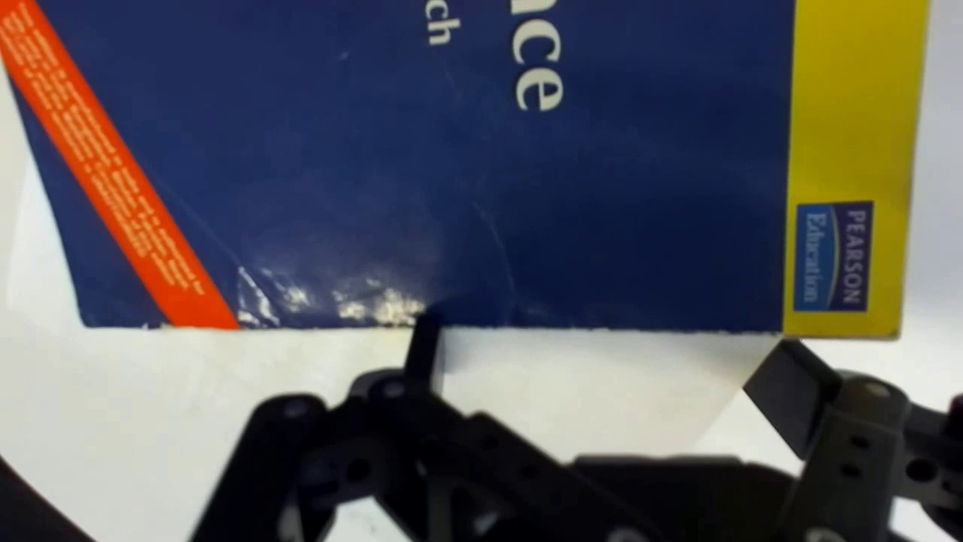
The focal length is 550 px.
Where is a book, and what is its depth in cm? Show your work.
Position in the image: (332, 162)
Edge pixels: (39, 168), (910, 168)
Apparent span = 910 - 39 = 871 px
Physical span ~ 24.0 cm
Distance = focal length * physical span / apparent span = 550 * 24.0 / 871 = 15.2 cm
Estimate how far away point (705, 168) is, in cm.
12.8
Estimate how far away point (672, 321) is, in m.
0.14
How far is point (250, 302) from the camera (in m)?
0.17
